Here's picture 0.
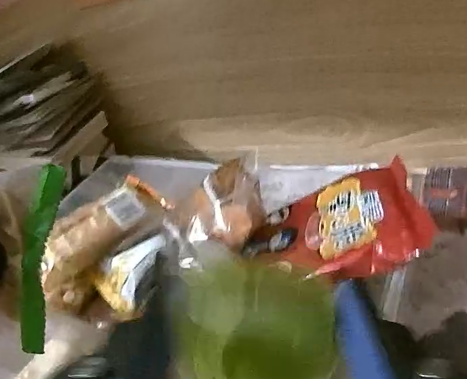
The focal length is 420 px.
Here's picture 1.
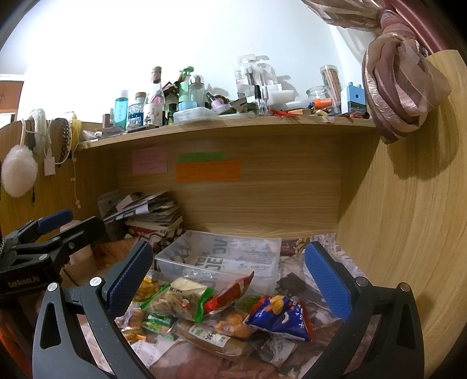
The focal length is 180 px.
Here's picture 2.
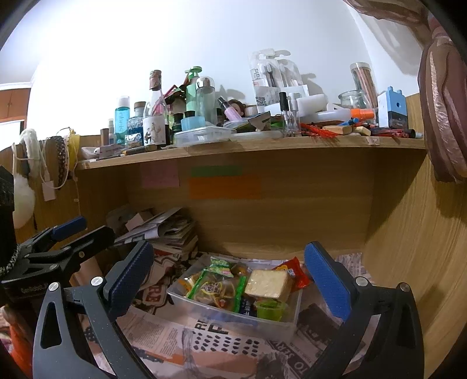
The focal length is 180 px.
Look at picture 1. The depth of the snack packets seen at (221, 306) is 21 cm.
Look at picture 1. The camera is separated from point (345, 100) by 31 cm.
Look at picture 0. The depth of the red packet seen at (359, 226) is 20 cm.
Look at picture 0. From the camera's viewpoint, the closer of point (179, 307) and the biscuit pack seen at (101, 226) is point (179, 307).
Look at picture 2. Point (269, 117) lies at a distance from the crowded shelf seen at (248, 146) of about 5 cm.
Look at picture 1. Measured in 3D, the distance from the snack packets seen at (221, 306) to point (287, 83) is 58 cm.
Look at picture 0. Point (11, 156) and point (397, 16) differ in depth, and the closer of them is point (397, 16).
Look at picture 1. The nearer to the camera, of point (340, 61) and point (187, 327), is point (187, 327).
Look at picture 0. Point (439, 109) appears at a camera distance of 33 cm.
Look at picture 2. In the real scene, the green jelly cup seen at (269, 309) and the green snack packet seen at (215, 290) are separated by 10 cm, point to point.
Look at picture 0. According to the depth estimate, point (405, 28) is 30 cm from the camera.
